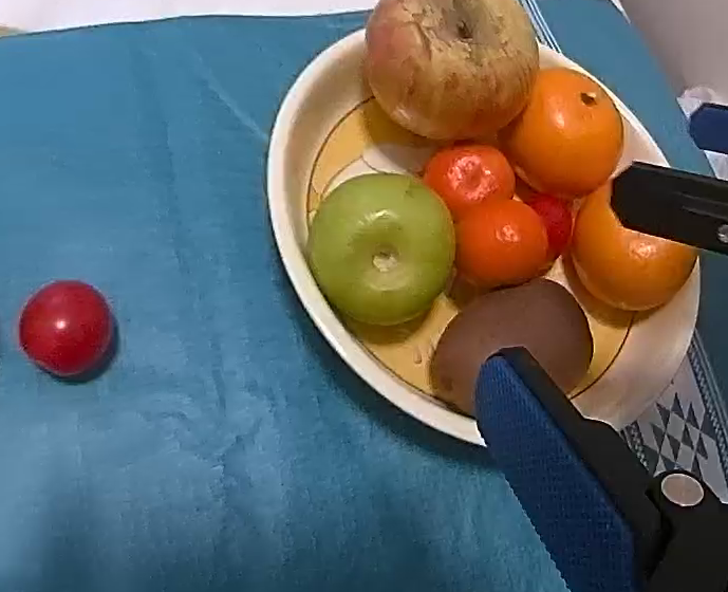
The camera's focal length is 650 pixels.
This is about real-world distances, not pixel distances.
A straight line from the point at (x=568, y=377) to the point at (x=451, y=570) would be 8.0cm long.
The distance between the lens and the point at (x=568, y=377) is 22.8cm.
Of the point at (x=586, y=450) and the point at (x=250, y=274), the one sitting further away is the point at (x=250, y=274).
